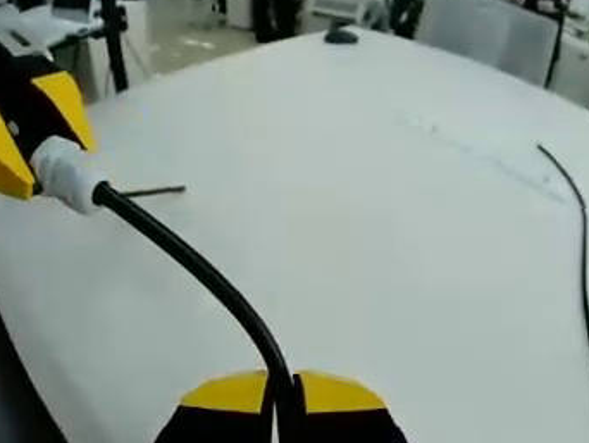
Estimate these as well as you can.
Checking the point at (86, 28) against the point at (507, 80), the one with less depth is the point at (86, 28).
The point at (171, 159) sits 43.3 cm from the camera.
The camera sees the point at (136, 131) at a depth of 48.6 cm.
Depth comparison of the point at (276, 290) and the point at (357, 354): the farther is the point at (276, 290).
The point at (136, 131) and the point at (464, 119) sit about 54.2 cm from each other.
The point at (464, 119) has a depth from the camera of 57.6 cm.
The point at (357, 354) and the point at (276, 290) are 8.5 cm apart.
